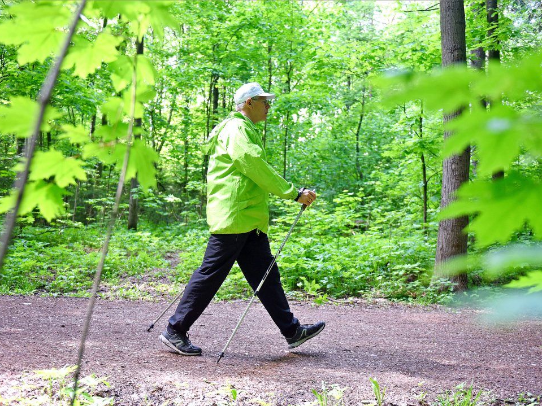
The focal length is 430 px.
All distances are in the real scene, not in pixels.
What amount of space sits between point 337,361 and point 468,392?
1.13m

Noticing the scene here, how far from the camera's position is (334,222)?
30.3 feet

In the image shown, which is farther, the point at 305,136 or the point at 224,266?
the point at 305,136

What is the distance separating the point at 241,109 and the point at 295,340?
6.56 feet

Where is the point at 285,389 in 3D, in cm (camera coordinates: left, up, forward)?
(-9, -118, 274)

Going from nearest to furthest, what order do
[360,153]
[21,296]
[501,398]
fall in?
[501,398] → [21,296] → [360,153]

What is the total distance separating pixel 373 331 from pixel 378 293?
1.93 meters

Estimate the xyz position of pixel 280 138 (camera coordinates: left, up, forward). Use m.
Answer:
(-0.37, 2.51, 16.72)

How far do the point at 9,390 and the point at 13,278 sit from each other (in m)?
4.86

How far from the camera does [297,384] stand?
283 centimetres

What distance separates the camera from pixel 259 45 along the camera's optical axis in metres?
13.8

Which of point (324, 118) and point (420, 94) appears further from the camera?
point (324, 118)

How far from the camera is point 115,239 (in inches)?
422

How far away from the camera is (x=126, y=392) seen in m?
2.62

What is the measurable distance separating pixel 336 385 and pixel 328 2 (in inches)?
679

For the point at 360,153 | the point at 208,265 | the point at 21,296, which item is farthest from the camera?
the point at 360,153

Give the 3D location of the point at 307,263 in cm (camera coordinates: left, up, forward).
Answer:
(-59, -100, 707)

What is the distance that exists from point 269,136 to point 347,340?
43.7ft

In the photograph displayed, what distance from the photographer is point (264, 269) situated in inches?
141

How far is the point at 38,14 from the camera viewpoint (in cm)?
87

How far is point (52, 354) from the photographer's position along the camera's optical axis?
3.31 metres

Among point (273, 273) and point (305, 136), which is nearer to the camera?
point (273, 273)

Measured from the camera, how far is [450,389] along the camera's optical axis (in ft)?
9.14
